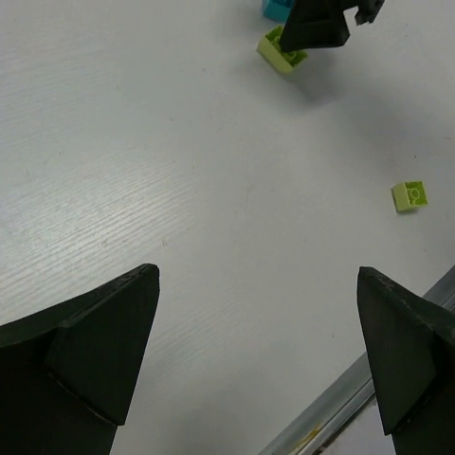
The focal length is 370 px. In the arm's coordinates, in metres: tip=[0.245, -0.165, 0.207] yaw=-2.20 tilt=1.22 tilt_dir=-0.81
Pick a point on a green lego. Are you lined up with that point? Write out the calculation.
Green lego: pixel (283, 62)
Going straight down, the gripper lands at: (169, 309)
Error right in the image ≈ 0.097 m
Error up in the image ≈ 0.269 m
Image right, in the arm's axes = (cos(yaw), sin(yaw)) = (cos(-2.20), sin(-2.20)) = (-0.589, -0.808)
Image up, in the arm's axes = (-sin(yaw), cos(yaw)) = (0.808, -0.589)
Move = error right × image right + error up × image up = 0.097 × (-0.589, -0.808) + 0.269 × (0.808, -0.589) = (0.160, -0.237) m
Goal = tip + move = (0.245, -0.165) + (0.160, -0.237) = (0.405, -0.402) m
Distance to move = √(0.160² + (-0.237)²) = 0.286 m
Lined up (within 0.02 m)? 0.286 ≥ 0.02, so no
